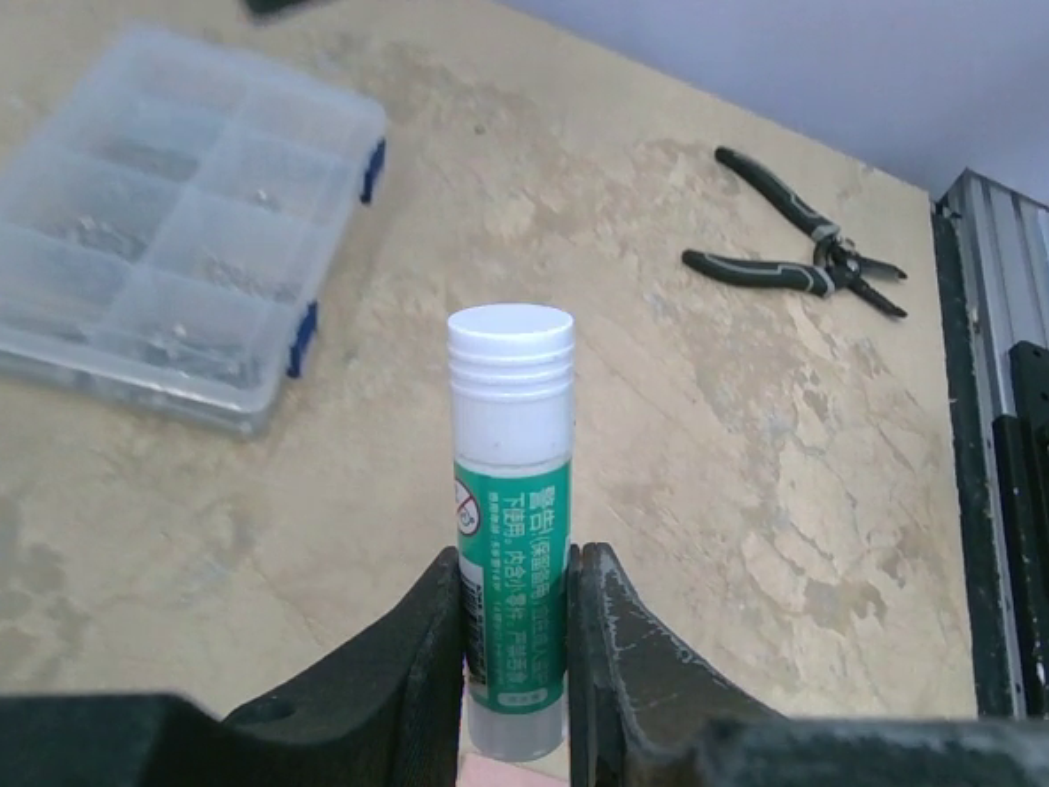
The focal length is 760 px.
(1) How long is the glue stick, measured along its longest visible side? [inches] Reply in plain English.
Solution: It's 3 inches long.
(2) Would the glue stick make it through a 0.3 inches-wide passage?
Solution: No
